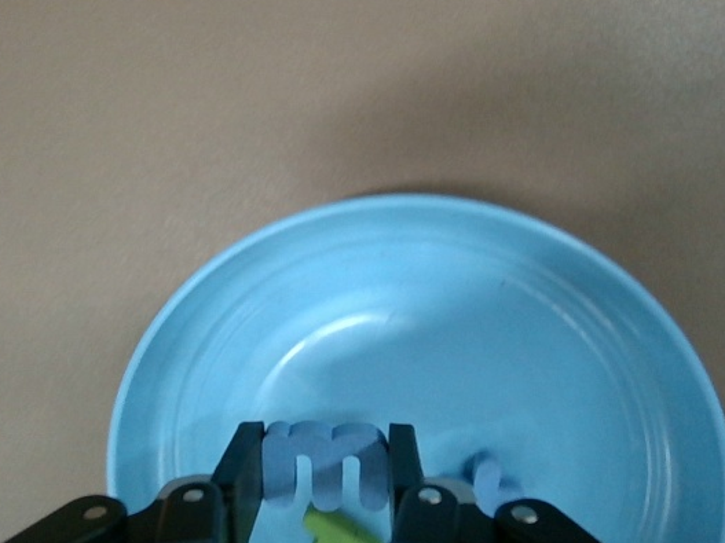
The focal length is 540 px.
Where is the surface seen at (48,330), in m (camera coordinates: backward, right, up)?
(-0.201, -0.119, -0.023)

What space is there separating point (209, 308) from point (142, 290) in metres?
0.04

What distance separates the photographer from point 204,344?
0.18m

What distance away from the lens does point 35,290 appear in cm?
19.8

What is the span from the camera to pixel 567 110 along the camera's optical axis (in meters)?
0.17

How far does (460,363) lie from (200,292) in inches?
3.53

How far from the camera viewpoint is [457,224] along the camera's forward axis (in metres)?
0.16

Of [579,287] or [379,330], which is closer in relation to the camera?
[579,287]

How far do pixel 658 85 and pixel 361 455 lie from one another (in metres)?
0.14

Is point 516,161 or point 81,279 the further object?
point 81,279

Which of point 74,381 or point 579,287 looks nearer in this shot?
point 579,287

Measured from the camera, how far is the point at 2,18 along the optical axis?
0.598 feet

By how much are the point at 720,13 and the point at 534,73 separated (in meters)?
0.06

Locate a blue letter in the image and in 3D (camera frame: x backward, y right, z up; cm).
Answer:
(326,465), at (-14.7, -1.0, -5.4)

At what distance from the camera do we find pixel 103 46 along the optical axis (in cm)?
18.1

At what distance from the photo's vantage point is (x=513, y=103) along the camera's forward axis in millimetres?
171

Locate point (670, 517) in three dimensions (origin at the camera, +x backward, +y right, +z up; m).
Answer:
(-0.172, 0.100, -0.080)

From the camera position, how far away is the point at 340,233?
0.547 feet
